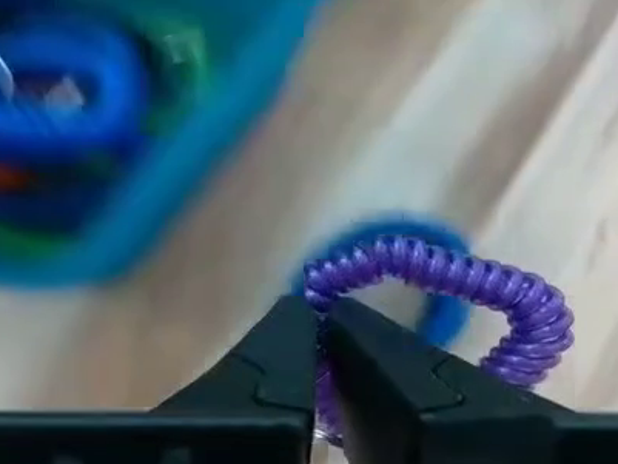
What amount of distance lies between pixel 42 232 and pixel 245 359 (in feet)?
0.291

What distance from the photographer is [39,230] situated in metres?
0.132

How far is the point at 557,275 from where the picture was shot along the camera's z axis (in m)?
0.155

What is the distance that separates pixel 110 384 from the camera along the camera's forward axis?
0.137 m

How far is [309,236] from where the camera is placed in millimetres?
153

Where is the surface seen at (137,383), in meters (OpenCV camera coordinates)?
(-0.049, 0.043, 0.138)

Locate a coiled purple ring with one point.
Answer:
[470, 279]

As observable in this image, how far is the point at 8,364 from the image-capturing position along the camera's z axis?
5.36 inches

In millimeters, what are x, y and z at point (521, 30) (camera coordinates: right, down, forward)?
(71, -68, 177)

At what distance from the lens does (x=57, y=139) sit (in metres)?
0.118

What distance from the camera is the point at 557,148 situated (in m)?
0.166

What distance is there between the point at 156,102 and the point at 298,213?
2.08 inches

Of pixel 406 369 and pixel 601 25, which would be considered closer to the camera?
pixel 406 369

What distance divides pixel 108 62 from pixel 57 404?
97 millimetres

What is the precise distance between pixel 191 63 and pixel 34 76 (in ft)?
0.140

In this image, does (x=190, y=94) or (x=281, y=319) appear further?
(x=190, y=94)

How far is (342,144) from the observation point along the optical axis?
162 mm
